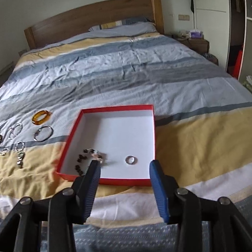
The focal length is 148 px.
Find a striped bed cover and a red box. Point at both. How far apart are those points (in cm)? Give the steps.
Striped bed cover: pixel (211, 136), depth ≈ 31.1 cm
Red box: pixel (88, 117), depth ≈ 42.7 cm
Difference in the image plane ≈ 31.8 cm
Depth difference = 42.7 - 31.1 = 11.6 cm
Distance = √(difference in the image plane² + depth difference²) = √(31.8² + 11.6²) = 33.8 cm
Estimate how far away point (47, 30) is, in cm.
146.5
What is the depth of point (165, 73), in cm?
58.6
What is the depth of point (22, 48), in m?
1.592
